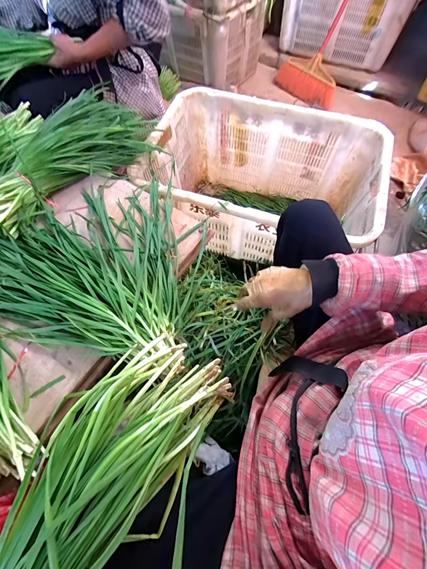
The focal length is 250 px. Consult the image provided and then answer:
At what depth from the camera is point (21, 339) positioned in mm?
454

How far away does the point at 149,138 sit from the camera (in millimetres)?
735

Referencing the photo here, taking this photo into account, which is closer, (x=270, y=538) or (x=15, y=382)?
(x=270, y=538)

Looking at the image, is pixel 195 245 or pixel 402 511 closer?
pixel 402 511

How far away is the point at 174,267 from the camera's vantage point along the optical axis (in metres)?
0.50

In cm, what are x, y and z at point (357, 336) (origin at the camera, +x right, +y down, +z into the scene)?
(25.2, 9.2, 44.5)

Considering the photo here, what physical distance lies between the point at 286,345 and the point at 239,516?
1.075ft

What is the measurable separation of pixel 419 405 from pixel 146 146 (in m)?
0.76

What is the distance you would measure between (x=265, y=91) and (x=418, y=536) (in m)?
1.86

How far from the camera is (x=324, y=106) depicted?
1.52 meters

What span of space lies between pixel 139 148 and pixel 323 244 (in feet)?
1.76

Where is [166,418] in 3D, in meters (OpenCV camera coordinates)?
(-0.048, 0.138, 0.260)

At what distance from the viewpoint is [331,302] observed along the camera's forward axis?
36.3cm

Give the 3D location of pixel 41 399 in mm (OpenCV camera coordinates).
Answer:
(-281, 188, 414)

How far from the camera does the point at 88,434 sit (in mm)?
247

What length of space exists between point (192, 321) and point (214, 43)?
4.429 feet

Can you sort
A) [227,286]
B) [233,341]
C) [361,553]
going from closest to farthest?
[361,553]
[233,341]
[227,286]

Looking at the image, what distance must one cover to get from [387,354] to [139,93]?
101.6cm

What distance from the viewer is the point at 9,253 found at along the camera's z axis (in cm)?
50.4

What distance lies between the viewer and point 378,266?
1.129 ft

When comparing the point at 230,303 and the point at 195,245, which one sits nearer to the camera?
the point at 195,245

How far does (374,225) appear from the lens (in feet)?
1.91

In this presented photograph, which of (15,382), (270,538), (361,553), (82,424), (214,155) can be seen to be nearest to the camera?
(361,553)
